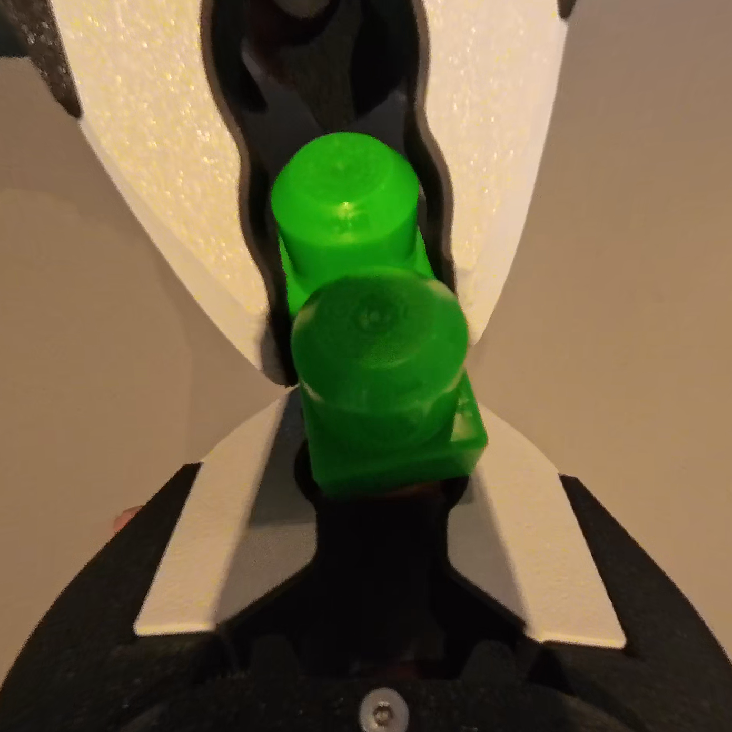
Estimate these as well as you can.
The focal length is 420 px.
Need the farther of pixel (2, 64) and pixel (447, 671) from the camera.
pixel (2, 64)

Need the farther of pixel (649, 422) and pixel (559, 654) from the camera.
pixel (649, 422)

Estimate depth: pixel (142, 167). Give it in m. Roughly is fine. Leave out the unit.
0.08

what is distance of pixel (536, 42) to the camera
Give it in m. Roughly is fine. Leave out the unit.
0.07

